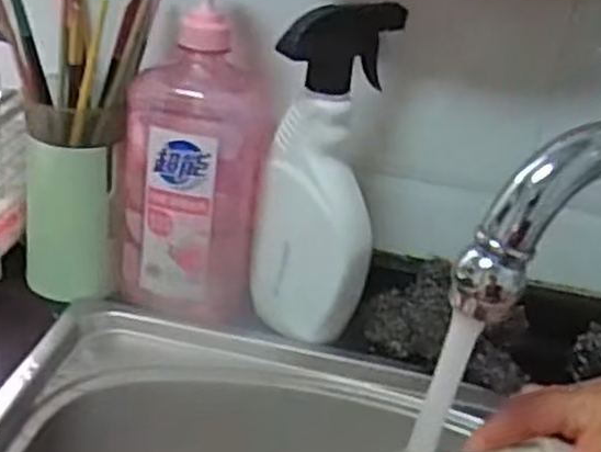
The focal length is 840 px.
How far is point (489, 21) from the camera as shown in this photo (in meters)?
0.577

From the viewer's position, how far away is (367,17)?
54.6 cm

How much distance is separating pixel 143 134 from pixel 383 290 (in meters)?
0.203

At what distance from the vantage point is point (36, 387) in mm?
536

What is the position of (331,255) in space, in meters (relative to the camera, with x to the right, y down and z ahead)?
(0.021, 0.020, 0.575)

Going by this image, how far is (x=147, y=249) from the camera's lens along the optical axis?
59.9cm

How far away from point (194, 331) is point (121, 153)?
0.139 meters

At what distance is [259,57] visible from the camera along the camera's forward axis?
60.3cm

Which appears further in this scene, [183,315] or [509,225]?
[183,315]

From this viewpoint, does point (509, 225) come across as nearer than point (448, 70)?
Yes

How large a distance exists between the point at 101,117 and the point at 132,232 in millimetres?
84

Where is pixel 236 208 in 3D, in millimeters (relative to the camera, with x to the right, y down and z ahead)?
(-45, -12, 590)

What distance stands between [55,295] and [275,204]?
184mm

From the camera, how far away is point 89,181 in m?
0.594

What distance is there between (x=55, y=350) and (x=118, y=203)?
0.366 feet

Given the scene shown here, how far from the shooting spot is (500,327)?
58.4 centimetres

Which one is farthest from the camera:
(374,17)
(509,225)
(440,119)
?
(440,119)

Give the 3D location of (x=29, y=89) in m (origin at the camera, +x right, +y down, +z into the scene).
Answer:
(-0.185, -0.093, 0.573)

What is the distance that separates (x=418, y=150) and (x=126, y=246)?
0.223 meters

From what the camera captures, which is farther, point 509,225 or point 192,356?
point 192,356

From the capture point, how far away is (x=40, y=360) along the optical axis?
55.3 cm

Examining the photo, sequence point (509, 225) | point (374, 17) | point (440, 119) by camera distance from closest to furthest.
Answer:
point (509, 225) → point (374, 17) → point (440, 119)

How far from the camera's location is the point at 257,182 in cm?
59.9
